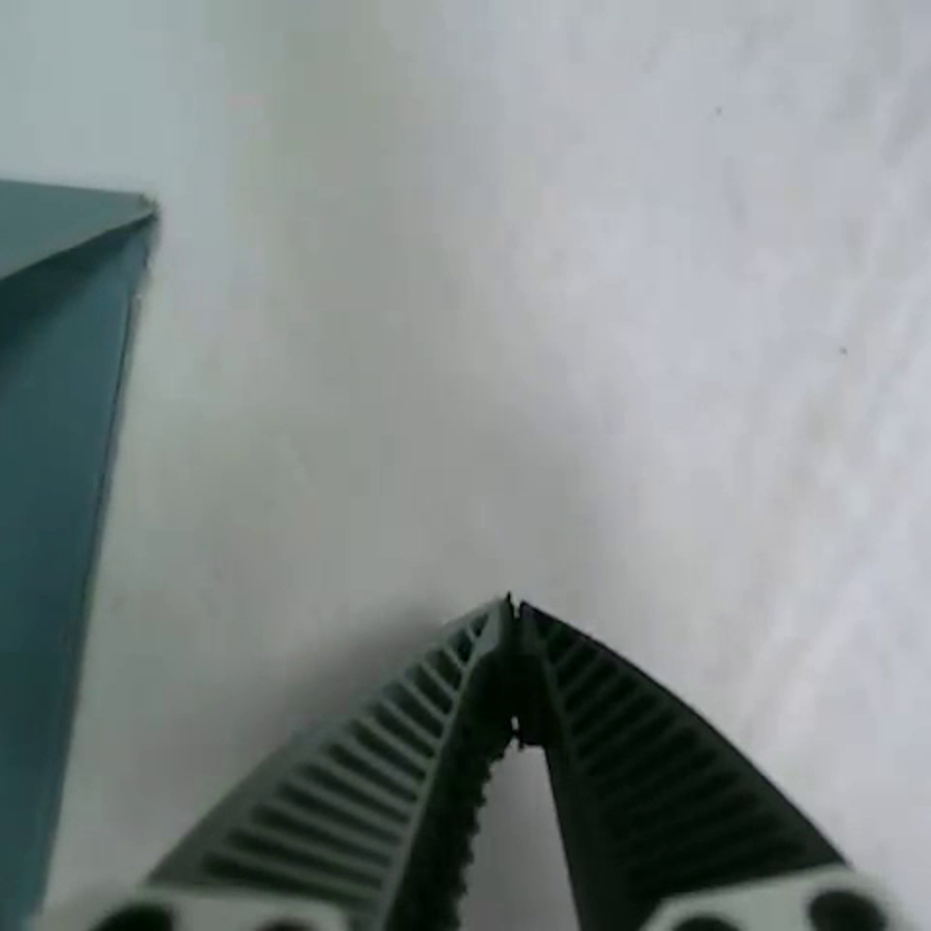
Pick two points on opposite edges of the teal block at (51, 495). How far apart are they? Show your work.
True span ≈ 12.6 cm
Edges: (51, 185), (51, 852)
Span in pixels = 852 - 185 = 667 px
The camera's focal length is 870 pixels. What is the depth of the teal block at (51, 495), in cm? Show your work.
Depth = focal length * true span / span in pixels = 870 * 12.6 / 667 = 16.4 cm
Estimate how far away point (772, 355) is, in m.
0.134
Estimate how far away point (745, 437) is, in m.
0.135
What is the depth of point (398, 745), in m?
0.096
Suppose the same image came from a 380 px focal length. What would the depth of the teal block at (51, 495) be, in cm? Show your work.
Depth = focal length * true span / span in pixels = 380 * 12.6 / 667 = 7.2 cm
